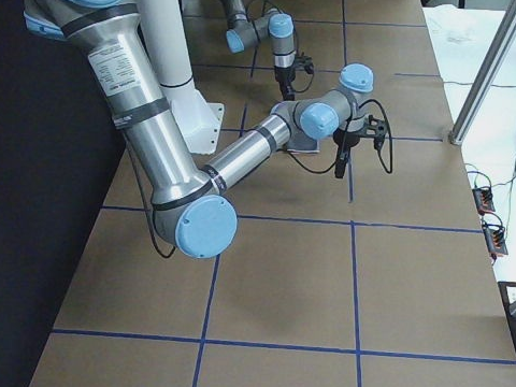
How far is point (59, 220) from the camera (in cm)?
120.3
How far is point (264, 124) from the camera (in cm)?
94.1
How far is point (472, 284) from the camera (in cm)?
111.5
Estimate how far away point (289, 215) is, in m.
1.257
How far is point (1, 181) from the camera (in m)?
0.913
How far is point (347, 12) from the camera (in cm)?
198.5
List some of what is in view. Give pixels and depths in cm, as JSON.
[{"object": "pink towel with white edge", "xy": [300, 142], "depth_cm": 143.0}]
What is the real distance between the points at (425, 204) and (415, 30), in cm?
107.9
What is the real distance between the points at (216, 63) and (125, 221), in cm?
87.8
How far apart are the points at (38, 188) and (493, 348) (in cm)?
126.5
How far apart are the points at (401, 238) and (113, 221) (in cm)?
88.8
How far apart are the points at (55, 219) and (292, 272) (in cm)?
71.7
